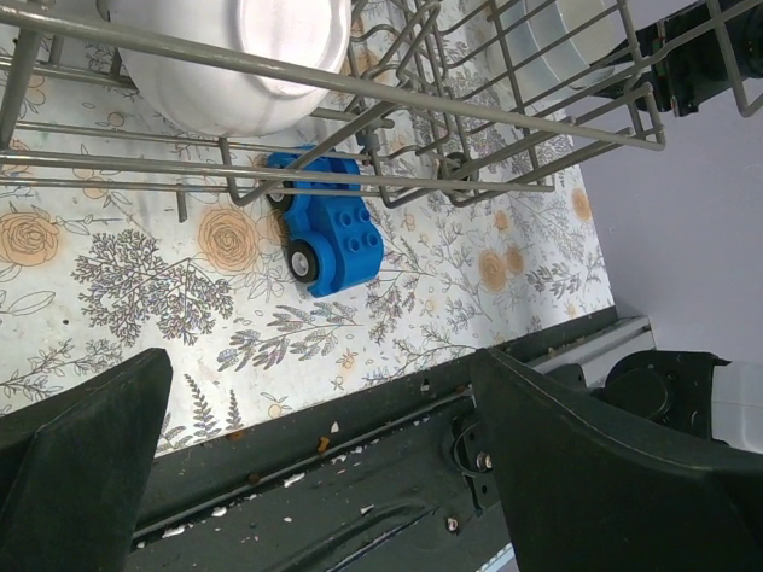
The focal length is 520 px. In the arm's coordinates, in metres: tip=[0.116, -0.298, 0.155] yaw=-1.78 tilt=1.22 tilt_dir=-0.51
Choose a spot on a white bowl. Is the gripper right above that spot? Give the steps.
White bowl: at (277, 25)
Going straight down, the gripper lands at: (141, 380)
Error right in the image ≈ 0.001 m
Error up in the image ≈ 0.135 m
Image right, in the arm's axes = (cos(yaw), sin(yaw)) = (cos(-1.78), sin(-1.78)) = (-0.208, -0.978)
Image up, in the arm's axes = (-sin(yaw), cos(yaw)) = (0.978, -0.208)
Move = error right · image right + error up · image up = 0.001 · (-0.208, -0.978) + 0.135 · (0.978, -0.208) = (0.132, -0.029) m
Target = tip + move = (0.116, -0.298) + (0.132, -0.029) = (0.248, -0.327) m
Distance to move = √(0.132² + (-0.029)²) = 0.135 m
Lined up (within 0.02 m)? 0.135 ≥ 0.02, so no
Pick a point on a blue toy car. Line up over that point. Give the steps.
Blue toy car: at (333, 249)
Going straight down, the gripper lands at: (141, 380)
Error right in the image ≈ 0.096 m
Error up in the image ≈ 0.081 m
Image right, in the arm's axes = (cos(yaw), sin(yaw)) = (cos(-1.78), sin(-1.78)) = (-0.208, -0.978)
Image up, in the arm's axes = (-sin(yaw), cos(yaw)) = (0.978, -0.208)
Move = error right · image right + error up · image up = 0.096 · (-0.208, -0.978) + 0.081 · (0.978, -0.208) = (0.059, -0.111) m
Target = tip + move = (0.116, -0.298) + (0.059, -0.111) = (0.175, -0.409) m
Distance to move = √(0.059² + (-0.111)²) = 0.126 m
Already lined up (within 0.02 m)? 0.126 ≥ 0.02, so no
